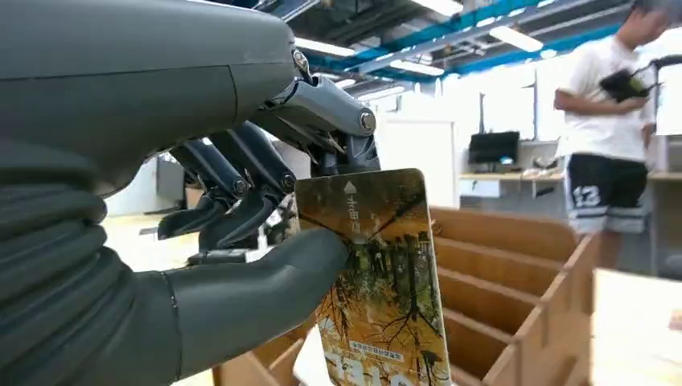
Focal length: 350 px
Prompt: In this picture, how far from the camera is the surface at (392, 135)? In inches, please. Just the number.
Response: 21.2

